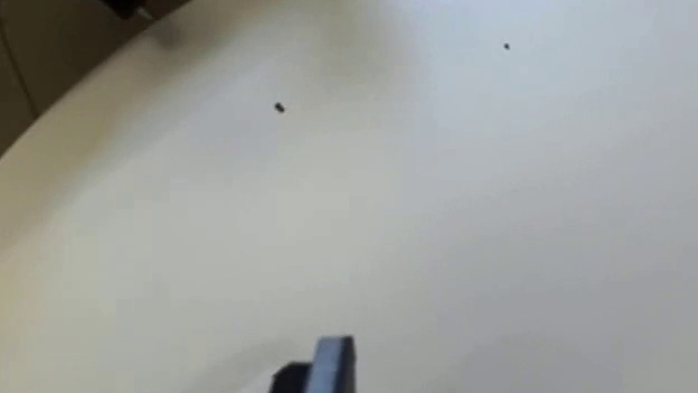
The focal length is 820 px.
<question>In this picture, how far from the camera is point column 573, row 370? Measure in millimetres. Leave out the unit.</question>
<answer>428</answer>
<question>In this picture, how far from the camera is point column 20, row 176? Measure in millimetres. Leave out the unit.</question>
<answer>568</answer>
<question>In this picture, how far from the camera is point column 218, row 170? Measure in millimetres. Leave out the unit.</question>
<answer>526</answer>
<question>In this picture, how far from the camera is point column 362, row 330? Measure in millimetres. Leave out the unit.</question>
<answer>471</answer>
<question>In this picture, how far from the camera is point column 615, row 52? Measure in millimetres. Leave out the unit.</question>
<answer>467</answer>
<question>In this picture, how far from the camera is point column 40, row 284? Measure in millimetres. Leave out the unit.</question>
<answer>544</answer>
